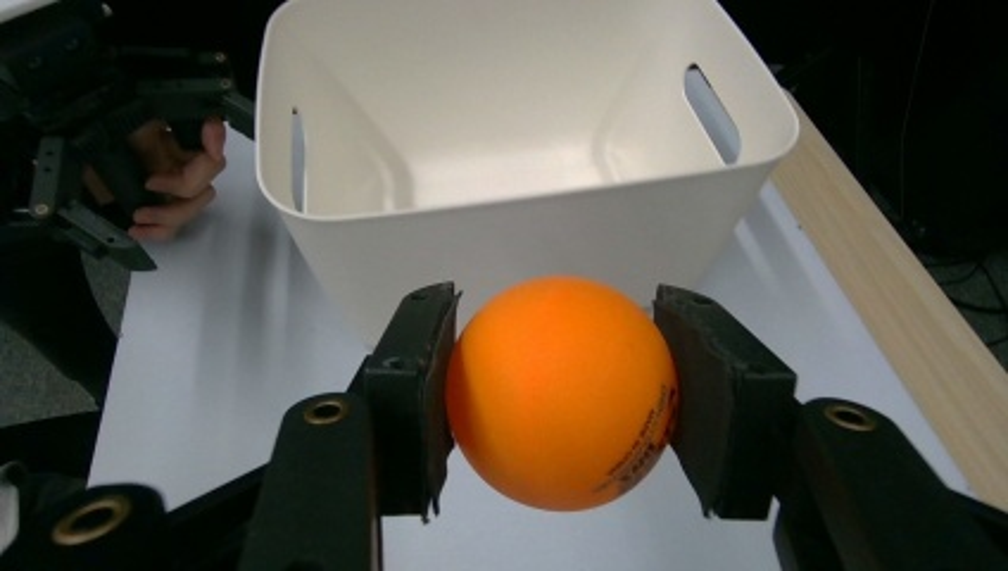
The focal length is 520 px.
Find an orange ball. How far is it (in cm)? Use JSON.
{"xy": [555, 405], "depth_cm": 7.6}
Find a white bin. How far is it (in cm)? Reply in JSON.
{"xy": [524, 179], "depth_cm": 43.0}
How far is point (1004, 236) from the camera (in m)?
1.08
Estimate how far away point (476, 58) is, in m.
0.36
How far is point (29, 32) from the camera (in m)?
0.24
